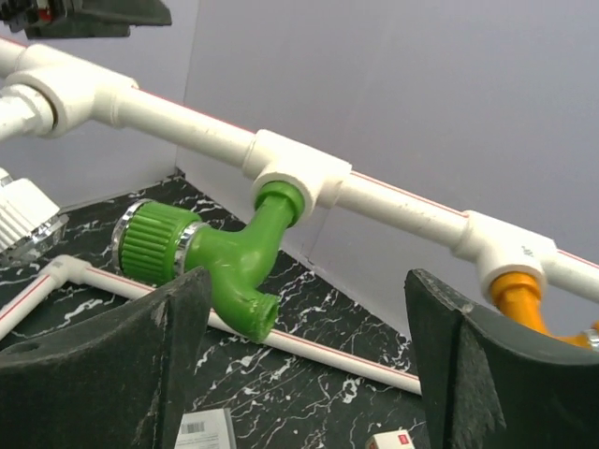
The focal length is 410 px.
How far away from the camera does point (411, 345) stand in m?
0.712

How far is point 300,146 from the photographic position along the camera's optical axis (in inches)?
10.12

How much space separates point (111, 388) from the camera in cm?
8.2

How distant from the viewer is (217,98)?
2.703 ft

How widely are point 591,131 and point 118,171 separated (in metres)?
0.815

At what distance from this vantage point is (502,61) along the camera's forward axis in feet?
1.740

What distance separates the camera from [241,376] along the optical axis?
0.567 meters

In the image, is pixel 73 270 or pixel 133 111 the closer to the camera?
pixel 133 111

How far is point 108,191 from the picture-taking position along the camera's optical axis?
805mm

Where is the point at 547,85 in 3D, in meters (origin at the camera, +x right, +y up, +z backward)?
(0.327, 0.184, -0.511)

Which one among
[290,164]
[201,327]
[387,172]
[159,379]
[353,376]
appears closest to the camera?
[159,379]

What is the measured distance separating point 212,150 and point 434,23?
45.7cm

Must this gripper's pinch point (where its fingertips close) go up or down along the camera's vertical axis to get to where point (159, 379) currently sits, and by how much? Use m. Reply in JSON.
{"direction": "down", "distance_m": 0.020}

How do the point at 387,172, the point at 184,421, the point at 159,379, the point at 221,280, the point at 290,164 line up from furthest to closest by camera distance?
the point at 387,172, the point at 184,421, the point at 290,164, the point at 221,280, the point at 159,379

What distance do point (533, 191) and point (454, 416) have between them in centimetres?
56.0

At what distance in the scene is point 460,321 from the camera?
0.299 feet

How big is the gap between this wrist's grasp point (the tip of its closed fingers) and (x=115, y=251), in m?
0.089

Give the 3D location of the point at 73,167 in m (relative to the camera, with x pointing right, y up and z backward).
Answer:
(-0.407, 0.102, -0.761)

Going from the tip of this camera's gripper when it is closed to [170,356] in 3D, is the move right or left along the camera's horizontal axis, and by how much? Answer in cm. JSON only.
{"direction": "left", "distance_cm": 3.8}

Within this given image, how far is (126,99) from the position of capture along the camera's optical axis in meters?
0.257

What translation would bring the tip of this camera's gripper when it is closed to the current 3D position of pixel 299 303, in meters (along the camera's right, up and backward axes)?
(-0.001, -0.121, -0.568)

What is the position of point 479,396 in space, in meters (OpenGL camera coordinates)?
(0.036, -0.035, -0.078)

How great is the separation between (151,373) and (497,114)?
1.920ft

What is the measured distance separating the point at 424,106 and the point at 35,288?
60.2cm

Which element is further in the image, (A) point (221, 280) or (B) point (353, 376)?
(B) point (353, 376)

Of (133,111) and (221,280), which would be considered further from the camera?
(133,111)

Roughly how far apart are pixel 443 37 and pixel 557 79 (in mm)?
163
